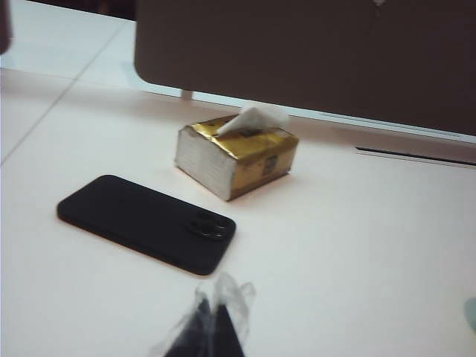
> The phone at x=187, y=236 within 10 centimeters of the fingers' ends?
No.
